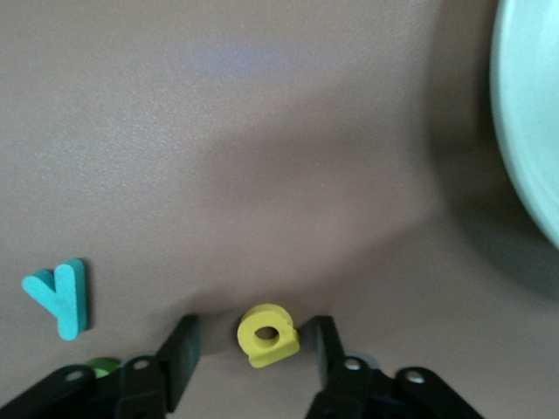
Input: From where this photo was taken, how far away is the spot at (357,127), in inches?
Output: Its depth is about 5.3 in.
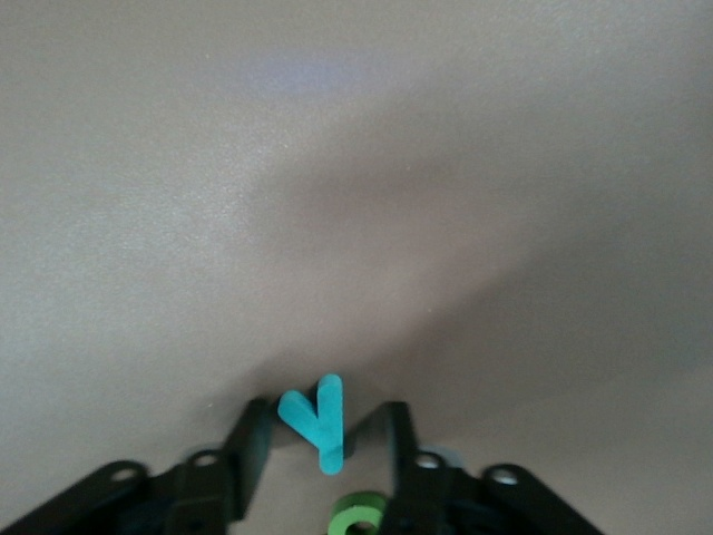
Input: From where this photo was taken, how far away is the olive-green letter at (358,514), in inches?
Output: Its depth is about 6.1 in.
